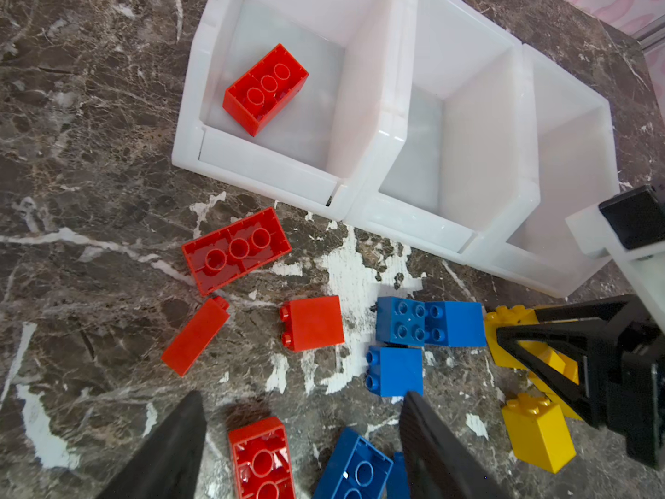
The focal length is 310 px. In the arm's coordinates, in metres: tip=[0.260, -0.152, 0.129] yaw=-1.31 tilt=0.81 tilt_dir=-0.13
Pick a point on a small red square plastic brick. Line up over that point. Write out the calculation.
Small red square plastic brick: pixel (264, 90)
Where the gripper would land: (227, 365)
Offset right in the image ≈ 0.013 m
Offset up in the image ≈ 0.180 m
Image right, in the arm's axes = (cos(yaw), sin(yaw)) = (cos(-1.31), sin(-1.31)) = (0.258, -0.966)
Image up, in the arm's axes = (-sin(yaw), cos(yaw)) = (0.966, 0.258)
Move = offset right * image right + offset up * image up = 0.013 * (0.258, -0.966) + 0.180 * (0.966, 0.258) = (0.177, 0.034) m
New position = tip + move = (0.260, -0.152) + (0.177, 0.034) = (0.437, -0.118) m
Distance to move = sqrt(0.177^2 + 0.034^2) = 0.180 m
Lined up before the move (within 0.02 m)? 0.180 >= 0.02, so no
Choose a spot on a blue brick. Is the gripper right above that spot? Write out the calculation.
Blue brick: pixel (396, 363)
Where the gripper would land: (227, 365)
Offset right in the image ≈ 0.121 m
Offset up in the image ≈ -0.003 m
Image right, in the arm's axes = (cos(yaw), sin(yaw)) = (cos(-1.31), sin(-1.31)) = (0.258, -0.966)
Image up, in the arm's axes = (-sin(yaw), cos(yaw)) = (0.966, 0.258)
Move = offset right * image right + offset up * image up = 0.121 * (0.258, -0.966) + (-0.003) * (0.966, 0.258) = (0.028, -0.118) m
New position = tip + move = (0.260, -0.152) + (0.028, -0.118) = (0.288, -0.270) m
Distance to move = sqrt(0.028^2 + (-0.118)^2) = 0.121 m
Lined up (within 0.02 m)? 0.121 >= 0.02, so no
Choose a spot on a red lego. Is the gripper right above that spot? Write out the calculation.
Red lego: pixel (242, 246)
Where the gripper would land: (227, 365)
Offset right in the image ≈ 0.003 m
Offset up in the image ≈ 0.070 m
Image right, in the arm's axes = (cos(yaw), sin(yaw)) = (cos(-1.31), sin(-1.31)) = (0.258, -0.966)
Image up, in the arm's axes = (-sin(yaw), cos(yaw)) = (0.966, 0.258)
Move = offset right * image right + offset up * image up = 0.003 * (0.258, -0.966) + 0.070 * (0.966, 0.258) = (0.068, 0.015) m
New position = tip + move = (0.260, -0.152) + (0.068, 0.015) = (0.328, -0.137) m
Distance to move = sqrt(0.068^2 + 0.015^2) = 0.070 m
Lined up (within 0.02 m)? 0.070 >= 0.02, so no
